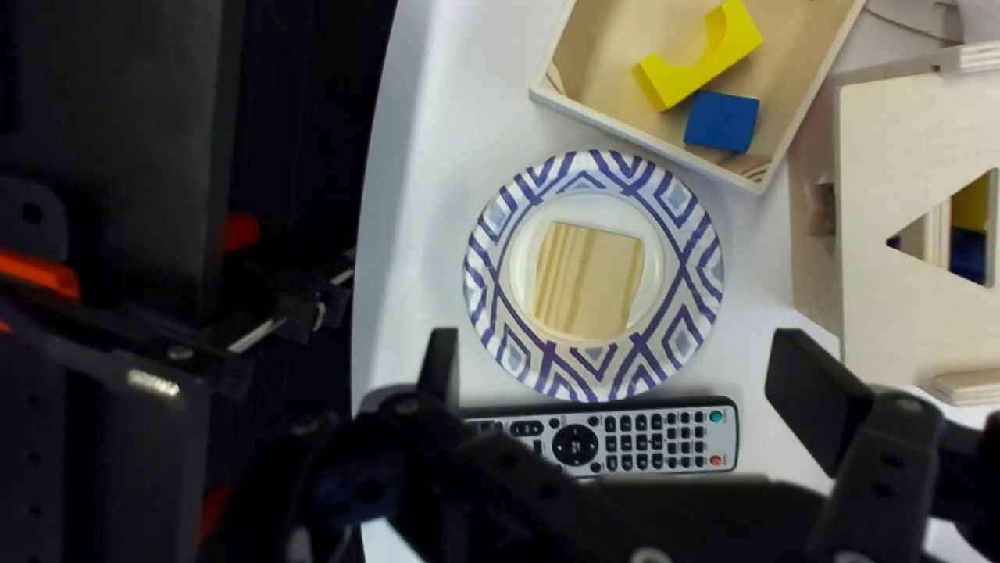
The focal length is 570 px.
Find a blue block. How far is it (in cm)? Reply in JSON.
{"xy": [723, 122], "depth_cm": 32.2}
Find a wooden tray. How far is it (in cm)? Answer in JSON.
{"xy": [614, 39], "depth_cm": 33.1}
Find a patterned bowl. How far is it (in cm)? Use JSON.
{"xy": [487, 274], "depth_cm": 34.6}
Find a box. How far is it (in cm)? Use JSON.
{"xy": [876, 313], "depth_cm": 23.5}
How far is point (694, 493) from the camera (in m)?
0.09
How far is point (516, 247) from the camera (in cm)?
36.2
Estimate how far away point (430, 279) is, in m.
0.37
